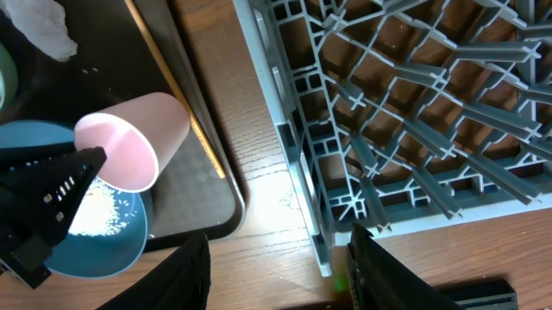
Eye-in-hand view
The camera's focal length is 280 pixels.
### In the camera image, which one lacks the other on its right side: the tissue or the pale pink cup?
the pale pink cup

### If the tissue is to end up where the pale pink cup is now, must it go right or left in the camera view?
right

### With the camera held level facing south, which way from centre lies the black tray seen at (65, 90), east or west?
east

